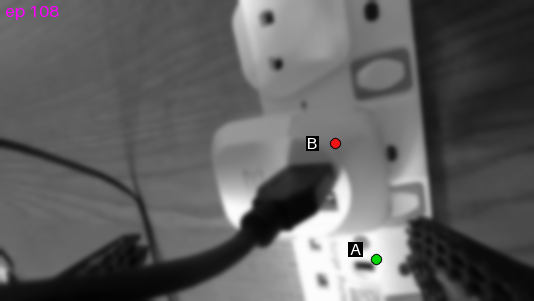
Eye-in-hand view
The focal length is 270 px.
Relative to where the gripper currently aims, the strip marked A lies 5.1 cm right and 2.5 cm down.
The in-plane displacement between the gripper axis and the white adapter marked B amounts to 2.2 cm right and 3.8 cm up.
